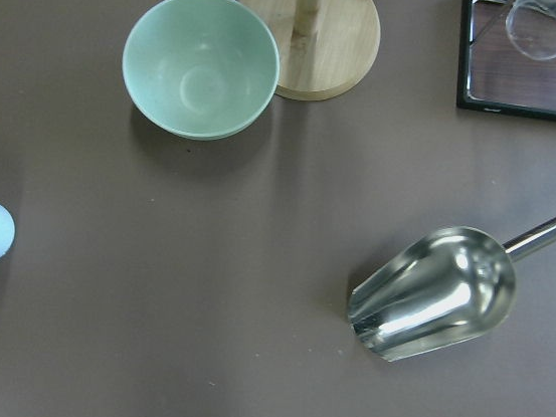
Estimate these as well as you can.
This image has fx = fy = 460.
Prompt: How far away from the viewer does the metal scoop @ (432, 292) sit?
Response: 40.5 cm

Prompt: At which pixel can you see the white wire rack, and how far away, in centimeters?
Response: no white wire rack visible

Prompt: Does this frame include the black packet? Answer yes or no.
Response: no

